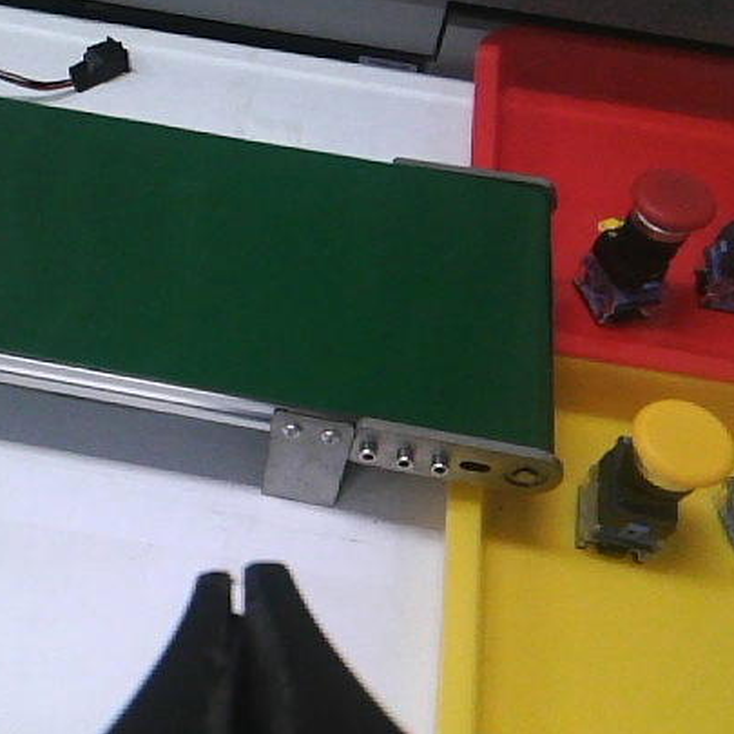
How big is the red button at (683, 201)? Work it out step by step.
True size ≈ 3.6 cm
Edge pixels: (633, 201), (714, 201)
Size in pixels = 714 - 633 = 81 px
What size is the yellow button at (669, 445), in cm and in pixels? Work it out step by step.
True size ≈ 3.6 cm
Edge pixels: (635, 445), (733, 445)
Size in pixels = 733 - 635 = 98 px
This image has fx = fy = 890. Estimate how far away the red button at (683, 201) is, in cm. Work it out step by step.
Depth = focal length × true size / size in pixels = 890 × 3.6 / 81 = 39.6 cm
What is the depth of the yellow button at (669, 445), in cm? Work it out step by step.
Depth = focal length × true size / size in pixels = 890 × 3.6 / 98 = 32.7 cm
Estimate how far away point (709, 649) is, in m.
0.370
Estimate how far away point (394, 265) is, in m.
0.394
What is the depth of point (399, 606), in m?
0.379
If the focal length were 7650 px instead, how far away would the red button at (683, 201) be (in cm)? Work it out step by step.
Depth = focal length × true size / size in pixels = 7650 × 3.6 / 81 = 340.0 cm
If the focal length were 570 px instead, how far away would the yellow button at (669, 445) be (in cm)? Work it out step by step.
Depth = focal length × true size / size in pixels = 570 × 3.6 / 98 = 20.9 cm
